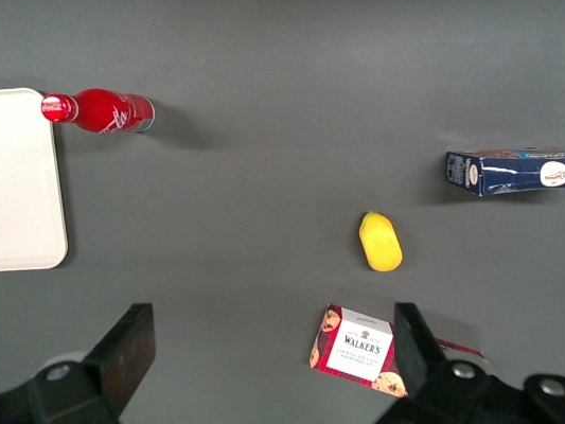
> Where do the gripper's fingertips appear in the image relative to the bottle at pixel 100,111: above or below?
below
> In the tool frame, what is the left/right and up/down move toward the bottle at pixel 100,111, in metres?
left 0.197 m; up 0.079 m
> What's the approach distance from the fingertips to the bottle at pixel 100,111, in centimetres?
28.4 cm
